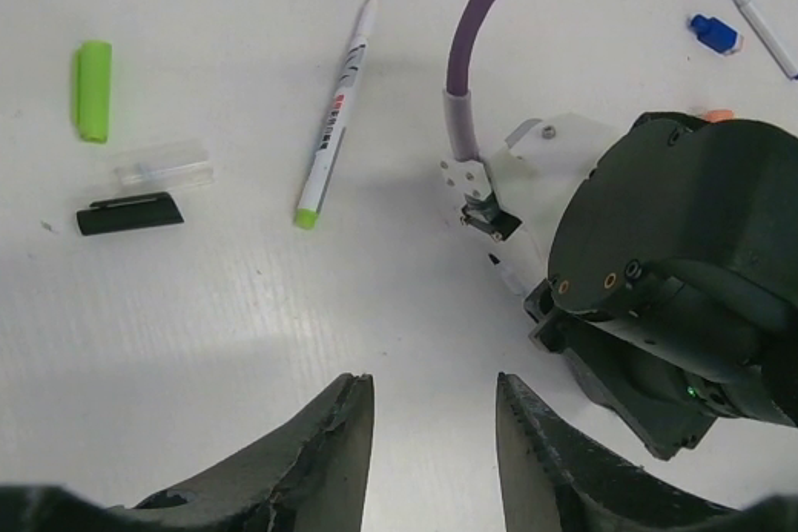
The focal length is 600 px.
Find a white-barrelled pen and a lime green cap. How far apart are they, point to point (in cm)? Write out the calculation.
White-barrelled pen: pixel (794, 69), depth ≈ 43.4 cm
Lime green cap: pixel (91, 95), depth ≈ 25.4 cm
Difference in the image plane ≈ 41.8 cm
Depth difference = 43.4 - 25.4 = 18.0 cm
Straight-line distance = √(difference in the image plane² + depth difference²) = √(41.8² + 18.0²) = 45.5 cm
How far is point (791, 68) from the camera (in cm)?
43.4
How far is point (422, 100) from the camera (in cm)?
32.4
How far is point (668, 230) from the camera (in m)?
0.134
